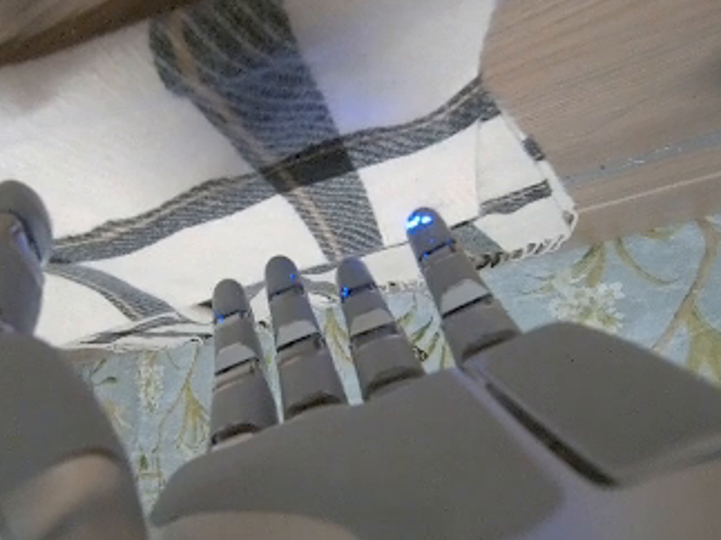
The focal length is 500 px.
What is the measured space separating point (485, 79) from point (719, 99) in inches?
6.06

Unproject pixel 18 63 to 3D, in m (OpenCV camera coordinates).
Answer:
(-0.110, -0.062, 0.145)

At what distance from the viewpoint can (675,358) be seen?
58.9cm

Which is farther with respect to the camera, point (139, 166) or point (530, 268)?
point (530, 268)

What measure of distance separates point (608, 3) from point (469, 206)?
0.129 metres

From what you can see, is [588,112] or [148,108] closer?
[148,108]

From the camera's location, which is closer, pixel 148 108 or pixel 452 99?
pixel 148 108

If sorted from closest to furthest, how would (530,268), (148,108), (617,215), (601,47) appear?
(148,108)
(601,47)
(617,215)
(530,268)

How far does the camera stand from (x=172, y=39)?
0.140 m

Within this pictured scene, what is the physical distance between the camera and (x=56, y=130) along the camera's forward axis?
0.161 m

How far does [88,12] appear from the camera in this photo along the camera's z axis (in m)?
0.139

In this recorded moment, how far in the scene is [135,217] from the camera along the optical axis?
224 millimetres

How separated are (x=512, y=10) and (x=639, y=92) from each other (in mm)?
117

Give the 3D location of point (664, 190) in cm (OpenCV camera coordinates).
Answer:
(23.4, -5.6, 45.8)

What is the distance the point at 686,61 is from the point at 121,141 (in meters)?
0.248

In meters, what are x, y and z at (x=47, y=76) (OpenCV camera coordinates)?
(-0.099, -0.056, 0.143)

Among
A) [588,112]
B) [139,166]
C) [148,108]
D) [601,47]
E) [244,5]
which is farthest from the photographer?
[588,112]

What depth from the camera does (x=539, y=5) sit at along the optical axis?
19.6cm

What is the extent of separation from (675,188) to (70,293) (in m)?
0.470

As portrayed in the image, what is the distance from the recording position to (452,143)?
0.254 m

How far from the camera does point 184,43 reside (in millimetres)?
141

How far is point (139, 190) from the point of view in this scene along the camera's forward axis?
8.01 inches

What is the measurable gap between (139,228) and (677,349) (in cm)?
56.6
